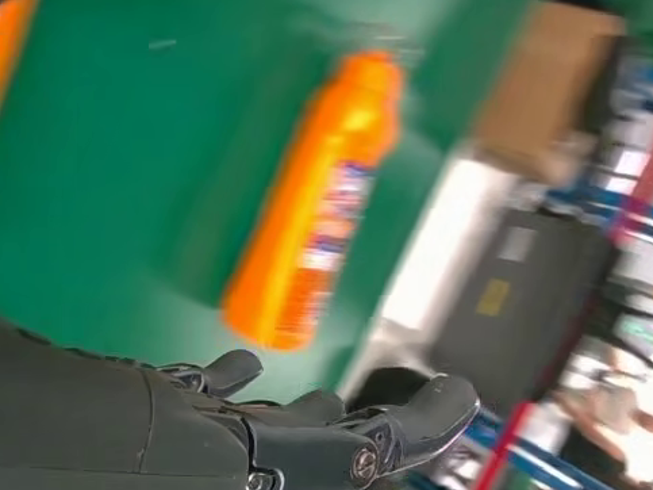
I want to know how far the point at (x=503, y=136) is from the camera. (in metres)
Approximately 0.819 metres
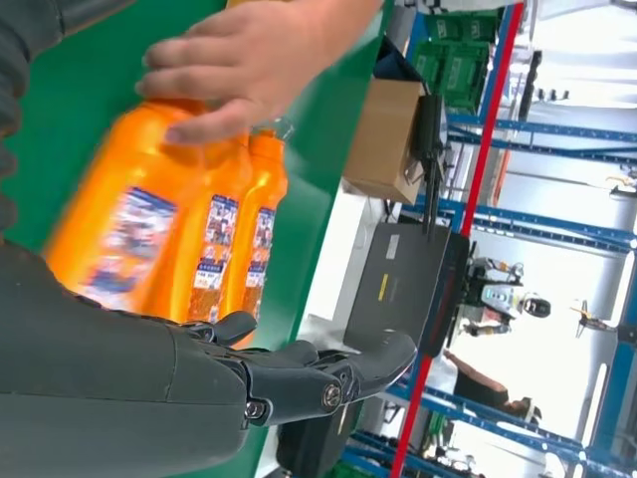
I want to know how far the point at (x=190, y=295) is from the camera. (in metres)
Approximately 0.436 metres
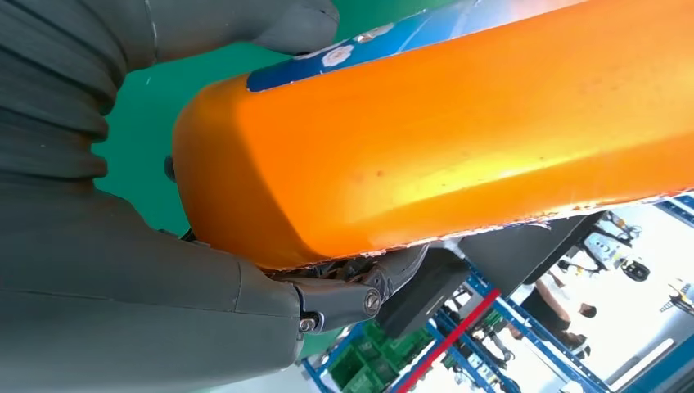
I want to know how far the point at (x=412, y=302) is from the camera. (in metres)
Approximately 0.886 metres
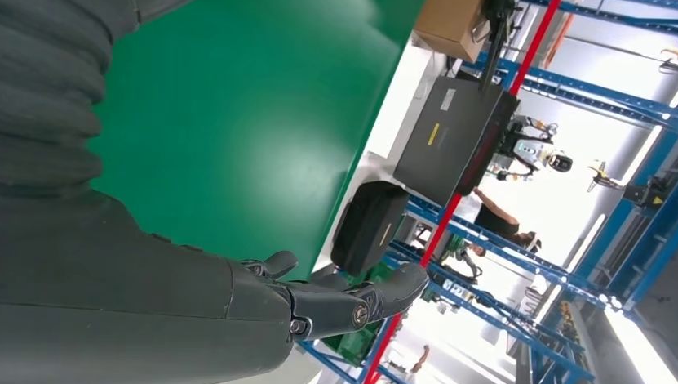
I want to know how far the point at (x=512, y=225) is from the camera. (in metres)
Approximately 3.070 metres
